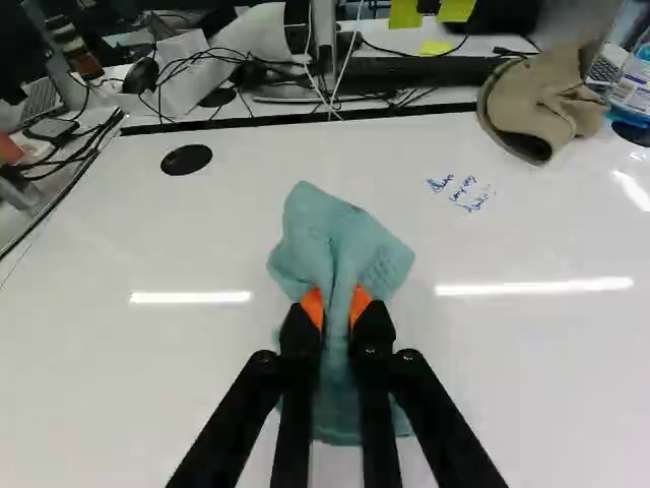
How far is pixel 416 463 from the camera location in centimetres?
18.8

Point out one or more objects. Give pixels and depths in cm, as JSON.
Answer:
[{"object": "white table", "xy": [214, 239], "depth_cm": 32.4}, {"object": "crumpled beige cap", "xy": [543, 102], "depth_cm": 42.1}, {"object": "green towel", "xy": [340, 239], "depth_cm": 16.0}]

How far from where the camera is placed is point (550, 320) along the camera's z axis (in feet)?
0.806

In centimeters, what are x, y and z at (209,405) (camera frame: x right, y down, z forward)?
(-11.2, 13.7, 21.5)

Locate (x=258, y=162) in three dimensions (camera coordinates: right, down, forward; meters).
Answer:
(-0.130, -0.155, 0.415)

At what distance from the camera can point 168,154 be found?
1.443ft

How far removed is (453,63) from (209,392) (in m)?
0.728

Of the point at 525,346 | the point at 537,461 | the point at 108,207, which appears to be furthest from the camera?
the point at 108,207

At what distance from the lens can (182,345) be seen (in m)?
0.246

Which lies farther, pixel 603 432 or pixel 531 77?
pixel 531 77

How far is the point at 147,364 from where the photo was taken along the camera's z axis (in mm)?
236

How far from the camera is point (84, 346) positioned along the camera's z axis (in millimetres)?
247

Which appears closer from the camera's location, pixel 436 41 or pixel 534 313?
pixel 534 313

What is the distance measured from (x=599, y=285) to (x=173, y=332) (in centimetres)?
47.1

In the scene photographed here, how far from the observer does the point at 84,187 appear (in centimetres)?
39.1

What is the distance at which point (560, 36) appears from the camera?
53.1cm

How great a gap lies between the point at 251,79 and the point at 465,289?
0.615m

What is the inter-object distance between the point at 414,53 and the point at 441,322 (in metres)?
0.718
